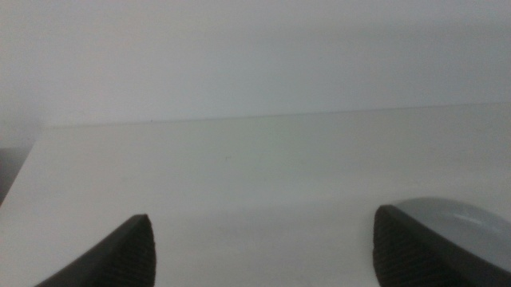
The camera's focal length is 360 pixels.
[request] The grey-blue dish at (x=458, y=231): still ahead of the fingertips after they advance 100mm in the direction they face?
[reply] yes
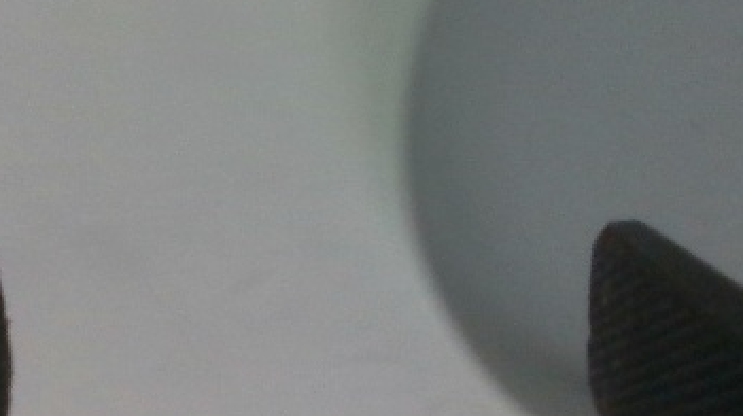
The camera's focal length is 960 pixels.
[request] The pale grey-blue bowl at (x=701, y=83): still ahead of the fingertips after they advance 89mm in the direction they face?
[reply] yes
